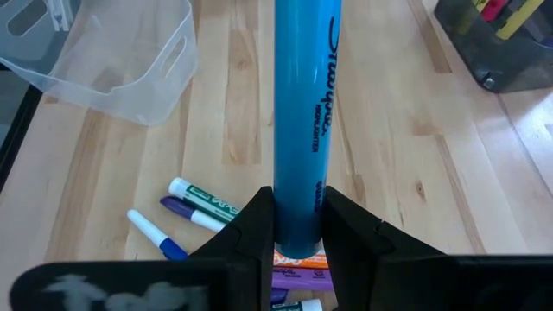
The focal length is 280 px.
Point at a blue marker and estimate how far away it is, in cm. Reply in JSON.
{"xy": [308, 18], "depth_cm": 6.6}
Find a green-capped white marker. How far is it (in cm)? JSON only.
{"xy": [208, 203], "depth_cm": 27.4}
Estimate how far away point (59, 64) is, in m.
0.372
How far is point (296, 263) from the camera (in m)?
0.253
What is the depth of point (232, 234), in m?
0.068
